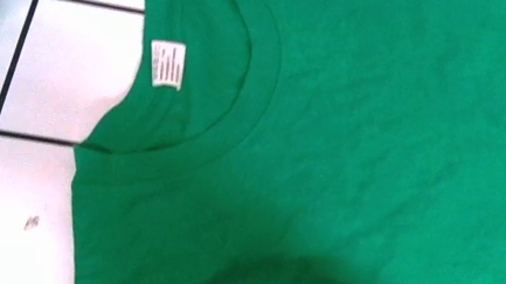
Query: How wide should I open the fingers to get around the white label at pixel (x=168, y=64) in millimeters? Just the number.
Result: 20
Query: How far apart are the white label at pixel (x=168, y=64) and the green t-shirt at pixel (x=429, y=124) in real space, point to point in millimeters? Just the number.
Result: 177
Query: What depth would a depth sensor at the camera report for the green t-shirt at pixel (x=429, y=124) in millimeters? Just the number.
Result: 312
